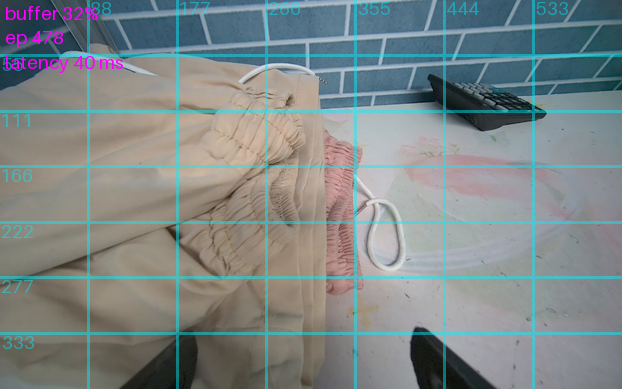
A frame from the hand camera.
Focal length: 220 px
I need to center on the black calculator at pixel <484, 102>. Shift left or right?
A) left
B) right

B

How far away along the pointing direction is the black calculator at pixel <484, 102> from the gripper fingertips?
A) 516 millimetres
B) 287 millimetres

B

